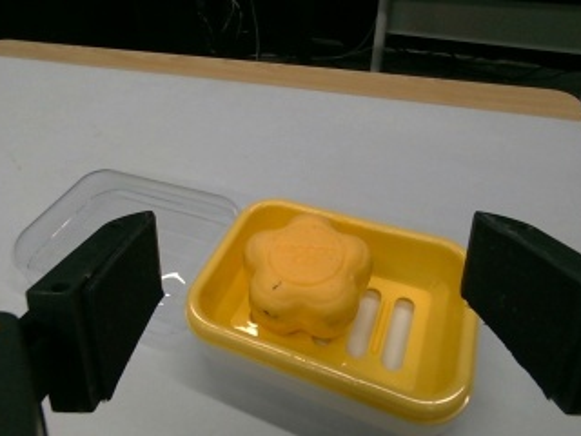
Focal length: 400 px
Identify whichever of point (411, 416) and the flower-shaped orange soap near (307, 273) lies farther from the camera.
the flower-shaped orange soap near (307, 273)
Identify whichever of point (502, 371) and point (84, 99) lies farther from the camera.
point (84, 99)
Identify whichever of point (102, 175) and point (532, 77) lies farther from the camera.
point (532, 77)
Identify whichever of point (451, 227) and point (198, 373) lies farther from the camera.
point (451, 227)
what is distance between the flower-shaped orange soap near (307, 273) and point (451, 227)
12.4 centimeters
